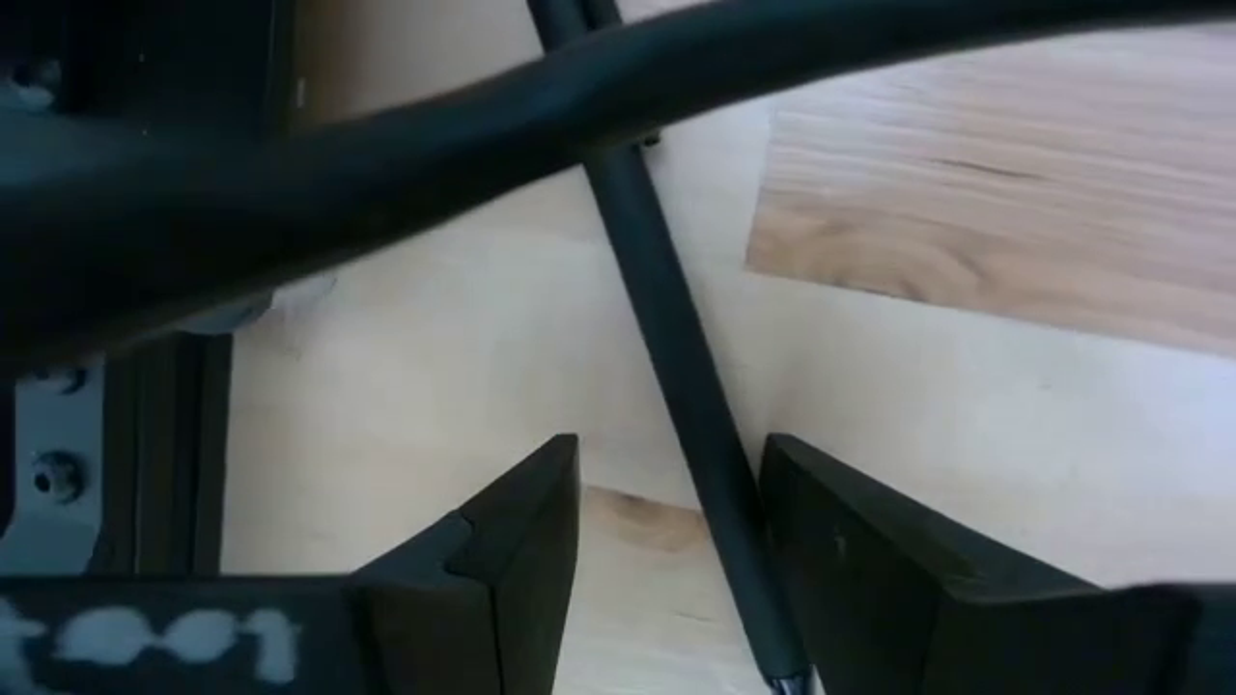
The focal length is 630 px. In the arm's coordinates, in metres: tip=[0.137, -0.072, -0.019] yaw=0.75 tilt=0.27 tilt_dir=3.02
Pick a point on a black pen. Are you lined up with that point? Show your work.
Black pen: at (674, 387)
Going straight down, the gripper lands at: (679, 462)
Offset right in the image ~ -0.001 m
Offset up in the image ~ 0.013 m
Image right, in the arm's axes = (cos(yaw), sin(yaw)) = (cos(0.75), sin(0.75)) = (0.732, 0.682)
Image up, in the arm's axes = (-sin(yaw), cos(yaw)) = (-0.682, 0.732)
Move = offset right * image right + offset up * image up = -0.001 * (0.732, 0.682) + 0.013 * (-0.682, 0.732) = (-0.010, 0.009) m
Target = tip + move = (0.137, -0.072) + (-0.010, 0.009) = (0.127, -0.063) m
Length of the move = sqrt((-0.010)**2 + 0.009**2) = 0.013 m
Lined up (within 0.02 m)? 0.013 < 0.02, so yes
